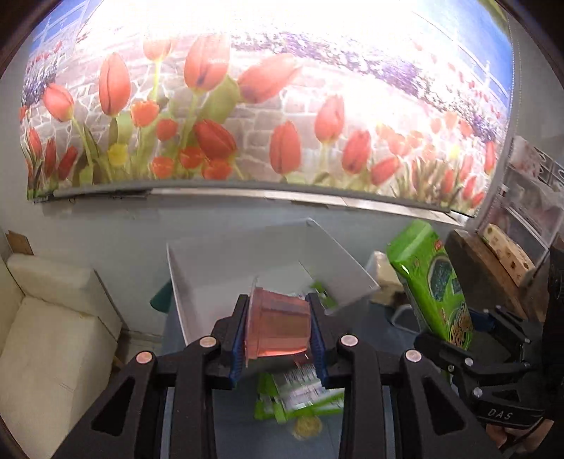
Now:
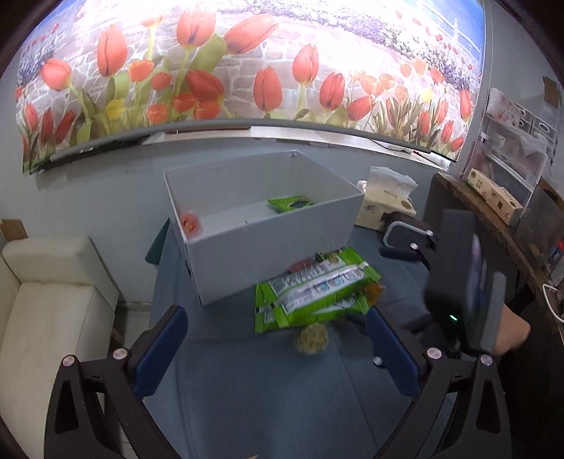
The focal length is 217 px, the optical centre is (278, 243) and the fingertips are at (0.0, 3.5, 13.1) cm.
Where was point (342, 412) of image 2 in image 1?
out of view
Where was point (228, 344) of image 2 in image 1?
[229, 426]
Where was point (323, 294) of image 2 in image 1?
[321, 397]
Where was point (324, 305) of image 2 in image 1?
[321, 404]
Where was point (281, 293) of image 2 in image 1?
[282, 389]
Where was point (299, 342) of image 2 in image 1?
[296, 430]
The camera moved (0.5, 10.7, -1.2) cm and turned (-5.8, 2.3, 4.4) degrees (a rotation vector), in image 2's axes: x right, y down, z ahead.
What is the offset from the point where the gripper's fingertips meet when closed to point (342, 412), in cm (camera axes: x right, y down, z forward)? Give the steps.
Match in image 1: out of view, so can't triangulate
Depth by eye ~ 19.2 cm
Right of the camera ~ 7.7 cm
Down from the camera ~ 20.0 cm
Offset = (right, down, depth) - fingertips = (7.7, 20.0, 19.2) - (0.0, 3.5, 13.1) = (7.7, 16.5, 6.1) cm
If I closed now, would that point be between the fingertips? no
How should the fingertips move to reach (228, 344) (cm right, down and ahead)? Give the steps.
Match in image 1: (229, 426)
Lens distortion: too large to triangulate
Depth by eye ~ 24.7 cm
Right of the camera ~ -6.3 cm
Down from the camera ~ 12.6 cm
Offset = (right, down, depth) - fingertips = (-6.3, 12.6, 24.7) - (0.0, 3.5, 13.1) = (-6.3, 9.1, 11.6) cm
If I closed now, would that point be between the fingertips? no
